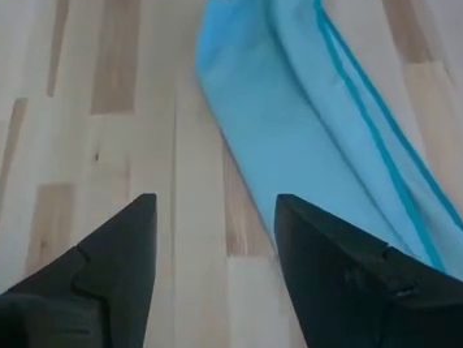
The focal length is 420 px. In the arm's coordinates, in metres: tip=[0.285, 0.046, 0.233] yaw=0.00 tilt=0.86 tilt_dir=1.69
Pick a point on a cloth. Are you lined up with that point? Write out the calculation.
Cloth: at (320, 147)
Where the gripper would land if it went straight down: (235, 312)
Offset right in the picture: about 0.084 m
Offset up in the picture: about 0.136 m
Picture right, in the arm's axes = (cos(yaw), sin(yaw)) = (cos(0.00), sin(0.00)) = (1.000, 0.000)
Picture up, in the arm's axes = (-sin(yaw), cos(yaw)) = (0.000, 1.000)
Move = offset right * picture right + offset up * picture up = 0.084 * (1.000, 0.000) + 0.136 * (0.000, 1.000) = (0.084, 0.136) m
New position = tip + move = (0.285, 0.046) + (0.084, 0.136) = (0.369, 0.182) m
Length of the move = sqrt(0.084^2 + 0.136^2) = 0.160 m
Lined up (within 0.02 m)? 0.160 >= 0.02, so no
